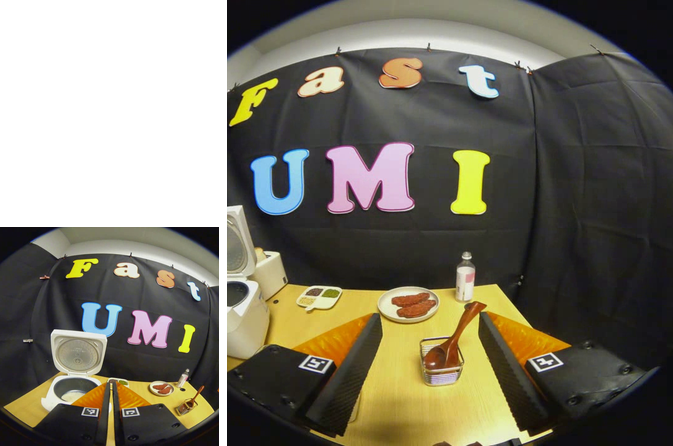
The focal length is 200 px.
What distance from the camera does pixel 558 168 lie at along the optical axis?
0.788 meters

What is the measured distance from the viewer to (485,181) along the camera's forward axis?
84.6 cm

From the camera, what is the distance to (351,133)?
0.658m

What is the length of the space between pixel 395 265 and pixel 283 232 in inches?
21.15

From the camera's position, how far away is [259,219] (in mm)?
571

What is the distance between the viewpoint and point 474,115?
2.563 ft

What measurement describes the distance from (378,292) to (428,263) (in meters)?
0.260

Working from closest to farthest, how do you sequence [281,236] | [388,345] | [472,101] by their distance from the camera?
[388,345], [281,236], [472,101]

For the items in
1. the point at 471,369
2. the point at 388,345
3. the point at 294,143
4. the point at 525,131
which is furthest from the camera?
the point at 525,131

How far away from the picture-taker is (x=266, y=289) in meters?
0.452

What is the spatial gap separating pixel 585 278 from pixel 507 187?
569 mm

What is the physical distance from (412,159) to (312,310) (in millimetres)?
738

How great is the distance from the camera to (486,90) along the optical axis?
769 millimetres

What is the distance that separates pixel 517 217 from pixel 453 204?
33.2 cm

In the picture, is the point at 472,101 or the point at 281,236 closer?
the point at 281,236

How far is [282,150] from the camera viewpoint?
552 millimetres

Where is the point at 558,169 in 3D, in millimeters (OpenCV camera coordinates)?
(505, -279, 787)

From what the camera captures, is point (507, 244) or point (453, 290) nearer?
point (453, 290)

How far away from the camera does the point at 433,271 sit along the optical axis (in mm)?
848

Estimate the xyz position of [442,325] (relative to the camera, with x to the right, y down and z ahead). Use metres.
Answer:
(-0.015, 0.329, 0.495)

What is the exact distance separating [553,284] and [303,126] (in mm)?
1343

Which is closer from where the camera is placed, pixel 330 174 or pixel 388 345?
pixel 388 345

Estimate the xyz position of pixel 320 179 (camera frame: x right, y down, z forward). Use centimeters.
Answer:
(-51.4, -20.2, 65.7)
